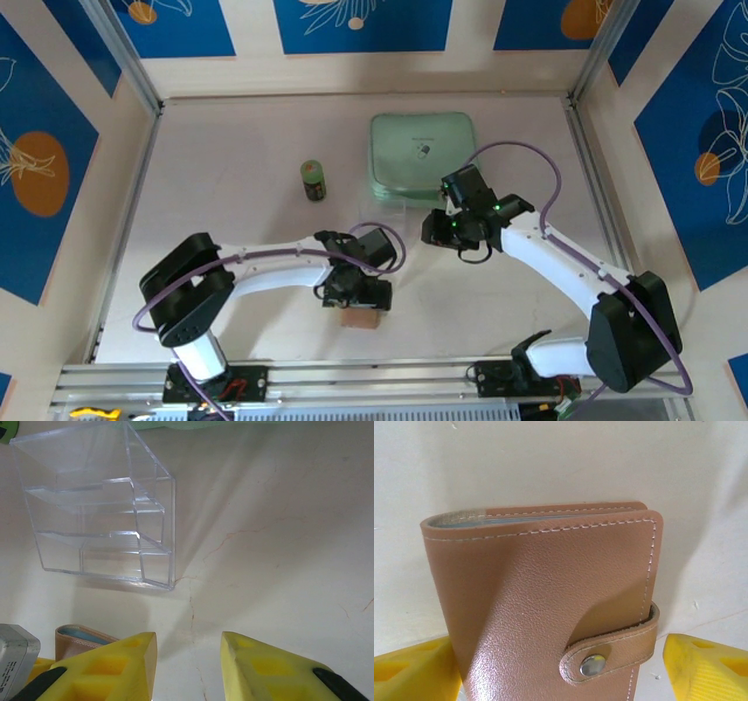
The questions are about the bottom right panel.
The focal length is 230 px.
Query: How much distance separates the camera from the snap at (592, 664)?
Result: 0.084m
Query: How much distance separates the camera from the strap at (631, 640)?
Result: 0.087m
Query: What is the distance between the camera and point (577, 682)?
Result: 0.087m
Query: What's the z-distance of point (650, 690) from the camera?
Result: 0.137m
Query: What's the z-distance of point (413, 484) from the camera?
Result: 0.073m
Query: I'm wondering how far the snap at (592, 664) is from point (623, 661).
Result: 0.015m
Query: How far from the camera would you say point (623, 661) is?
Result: 0.091m
